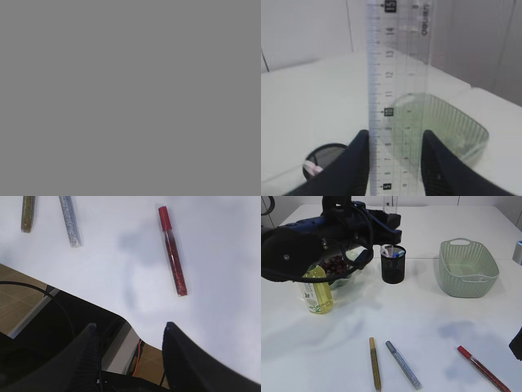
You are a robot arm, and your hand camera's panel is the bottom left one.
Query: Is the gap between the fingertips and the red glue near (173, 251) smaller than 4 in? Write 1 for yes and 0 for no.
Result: 0
